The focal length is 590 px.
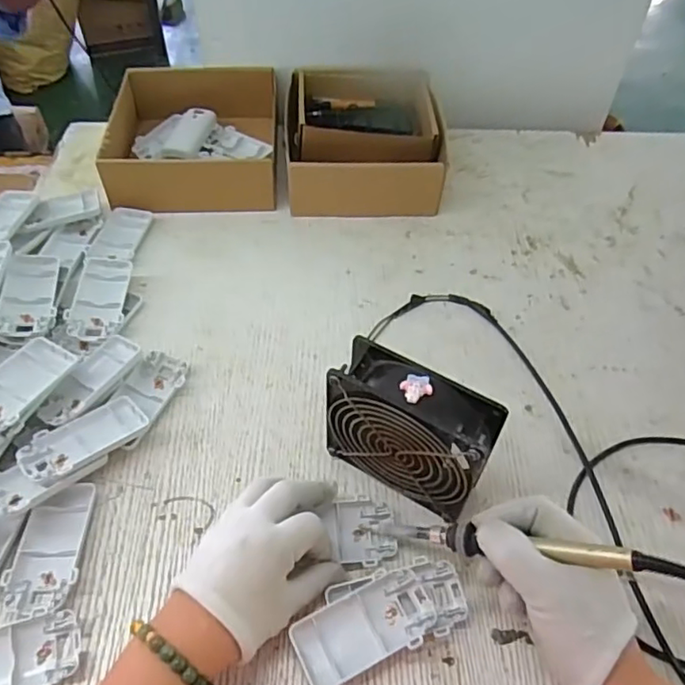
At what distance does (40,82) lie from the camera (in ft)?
6.856

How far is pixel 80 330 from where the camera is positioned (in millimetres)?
555

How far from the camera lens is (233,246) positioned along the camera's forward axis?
64.6 centimetres

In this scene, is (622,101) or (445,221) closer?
(445,221)

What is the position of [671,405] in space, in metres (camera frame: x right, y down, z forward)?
(0.297, 0.056, 0.535)

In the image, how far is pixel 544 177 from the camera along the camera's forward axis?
726 mm

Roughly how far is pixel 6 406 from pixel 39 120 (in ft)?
3.147

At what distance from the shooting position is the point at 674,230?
0.667 m

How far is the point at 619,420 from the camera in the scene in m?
0.524

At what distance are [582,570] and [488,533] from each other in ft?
0.202

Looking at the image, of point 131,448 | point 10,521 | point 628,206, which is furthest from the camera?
point 628,206

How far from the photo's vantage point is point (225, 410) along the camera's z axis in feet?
1.729

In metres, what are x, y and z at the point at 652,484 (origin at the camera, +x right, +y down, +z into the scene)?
(0.256, 0.117, 0.490)

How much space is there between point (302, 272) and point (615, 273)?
0.332 metres

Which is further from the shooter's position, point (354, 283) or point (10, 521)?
point (354, 283)

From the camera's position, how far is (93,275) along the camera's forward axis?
1.925 ft

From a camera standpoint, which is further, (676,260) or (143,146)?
(143,146)

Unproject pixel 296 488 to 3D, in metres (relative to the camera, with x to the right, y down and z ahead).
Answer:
(-0.033, 0.104, 0.422)

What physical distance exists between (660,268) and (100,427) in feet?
1.888

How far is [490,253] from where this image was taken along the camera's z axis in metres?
0.646

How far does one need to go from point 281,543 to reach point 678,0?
109.32 inches

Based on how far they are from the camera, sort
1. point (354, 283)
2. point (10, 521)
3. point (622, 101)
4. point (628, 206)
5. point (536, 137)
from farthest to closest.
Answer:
point (622, 101)
point (536, 137)
point (628, 206)
point (354, 283)
point (10, 521)

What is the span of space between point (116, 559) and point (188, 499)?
6.7 centimetres
